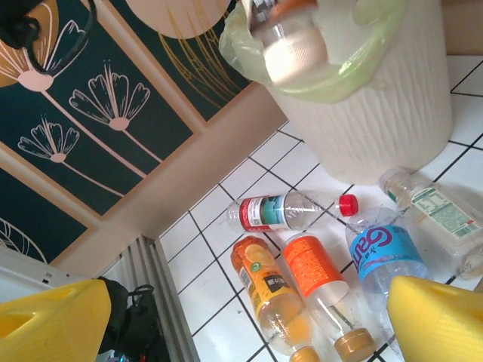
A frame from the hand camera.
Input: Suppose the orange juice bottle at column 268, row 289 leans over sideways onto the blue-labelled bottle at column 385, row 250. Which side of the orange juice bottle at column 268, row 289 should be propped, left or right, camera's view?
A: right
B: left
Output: A
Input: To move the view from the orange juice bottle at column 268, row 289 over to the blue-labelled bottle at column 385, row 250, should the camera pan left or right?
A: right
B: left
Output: A
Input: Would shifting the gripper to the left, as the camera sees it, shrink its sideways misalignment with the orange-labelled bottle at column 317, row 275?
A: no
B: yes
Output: A
